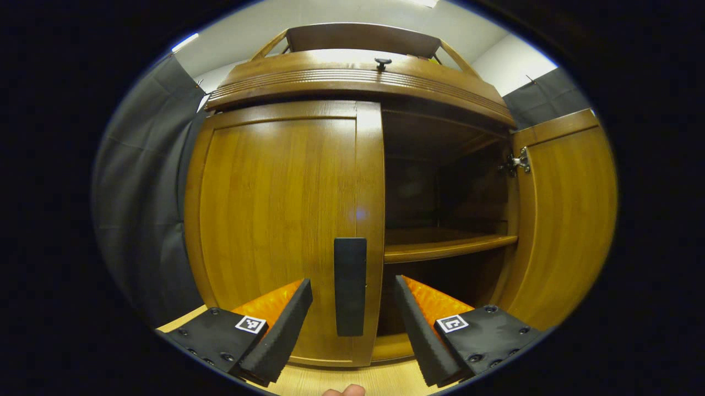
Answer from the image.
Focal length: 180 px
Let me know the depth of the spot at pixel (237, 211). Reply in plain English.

About 18.8 cm.

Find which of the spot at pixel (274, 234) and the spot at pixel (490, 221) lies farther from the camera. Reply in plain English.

the spot at pixel (490, 221)

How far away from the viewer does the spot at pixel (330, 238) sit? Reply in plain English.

20.2 cm or so.

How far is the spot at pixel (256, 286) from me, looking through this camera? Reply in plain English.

Depth: 18.6 cm.

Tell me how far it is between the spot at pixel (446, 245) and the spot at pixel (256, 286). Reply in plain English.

Straight line: 27.5 cm.

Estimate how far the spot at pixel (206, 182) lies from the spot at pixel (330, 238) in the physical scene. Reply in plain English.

I get 19.4 cm.

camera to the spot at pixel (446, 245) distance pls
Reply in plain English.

22.3 cm.

